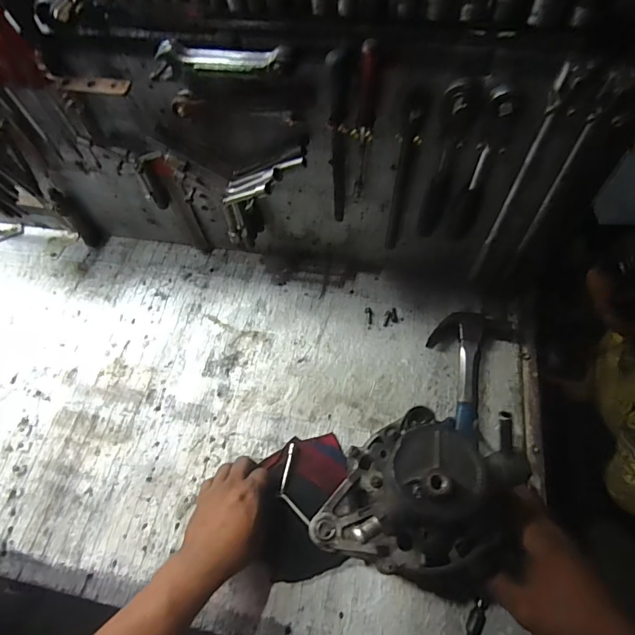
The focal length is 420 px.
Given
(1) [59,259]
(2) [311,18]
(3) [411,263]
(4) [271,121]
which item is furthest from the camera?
(1) [59,259]

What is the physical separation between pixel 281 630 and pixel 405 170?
601 mm

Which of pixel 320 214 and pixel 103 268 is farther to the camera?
pixel 103 268

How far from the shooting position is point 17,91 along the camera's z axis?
1.852 ft

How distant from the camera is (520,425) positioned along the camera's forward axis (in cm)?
62.6

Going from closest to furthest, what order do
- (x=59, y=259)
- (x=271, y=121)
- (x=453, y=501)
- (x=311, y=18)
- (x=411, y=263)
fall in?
(x=453, y=501)
(x=311, y=18)
(x=271, y=121)
(x=411, y=263)
(x=59, y=259)

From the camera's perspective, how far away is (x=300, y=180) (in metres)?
0.637

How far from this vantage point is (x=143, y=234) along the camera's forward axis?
0.844 meters

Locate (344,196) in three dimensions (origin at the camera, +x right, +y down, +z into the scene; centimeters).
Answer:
(4.0, -17.7, 62.0)

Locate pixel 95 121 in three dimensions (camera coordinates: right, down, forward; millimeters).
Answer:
(-322, -284, 614)

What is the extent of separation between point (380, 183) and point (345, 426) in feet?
1.183

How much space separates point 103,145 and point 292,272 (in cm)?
36.3

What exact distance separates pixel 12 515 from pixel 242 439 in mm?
338

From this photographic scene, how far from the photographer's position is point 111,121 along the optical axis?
0.609m

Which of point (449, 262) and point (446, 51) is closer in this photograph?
point (446, 51)

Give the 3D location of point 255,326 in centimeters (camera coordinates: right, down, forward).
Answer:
(-10.7, 1.6, 74.0)

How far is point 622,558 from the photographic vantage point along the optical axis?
1.364m

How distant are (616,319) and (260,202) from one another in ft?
2.372

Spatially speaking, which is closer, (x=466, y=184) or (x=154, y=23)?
(x=154, y=23)

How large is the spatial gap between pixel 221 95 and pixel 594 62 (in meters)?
0.405

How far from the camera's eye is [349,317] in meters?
0.734

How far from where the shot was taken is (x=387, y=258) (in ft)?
2.535

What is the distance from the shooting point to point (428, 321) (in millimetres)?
716
